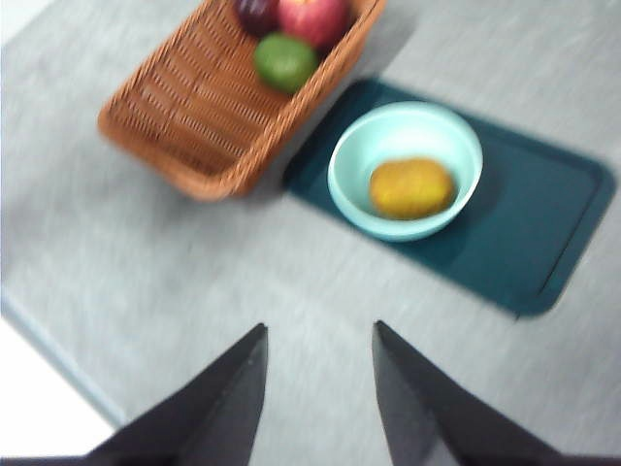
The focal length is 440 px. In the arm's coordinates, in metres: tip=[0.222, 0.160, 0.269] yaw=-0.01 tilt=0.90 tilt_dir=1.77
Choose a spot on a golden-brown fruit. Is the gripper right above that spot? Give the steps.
Golden-brown fruit: at (412, 187)
Going straight down, the gripper lands at: (397, 424)
Error right in the image ≈ 0.031 m
Error up in the image ≈ 0.171 m
Image right, in the arm's axes = (cos(yaw), sin(yaw)) = (cos(-0.01), sin(-0.01)) = (1.000, -0.010)
Image up, in the arm's axes = (-sin(yaw), cos(yaw)) = (0.010, 1.000)
Move = error right × image right + error up × image up = 0.031 × (1.000, -0.010) + 0.171 × (0.010, 1.000) = (0.033, 0.171) m
New position = tip + move = (0.222, 0.160) + (0.033, 0.171) = (0.255, 0.331) m
Length of the move = √(0.033² + 0.171²) = 0.174 m
Lined up (within 0.02 m)? 0.174 ≥ 0.02, so no
